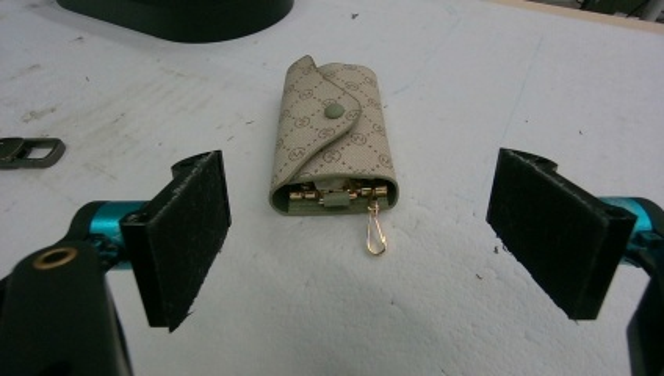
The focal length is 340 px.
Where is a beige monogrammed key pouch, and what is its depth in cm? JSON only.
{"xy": [332, 174], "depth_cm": 15.6}
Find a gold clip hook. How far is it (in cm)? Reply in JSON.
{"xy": [371, 207], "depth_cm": 16.7}
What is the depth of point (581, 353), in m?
0.126
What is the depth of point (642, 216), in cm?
7.5
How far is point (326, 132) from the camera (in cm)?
16.7
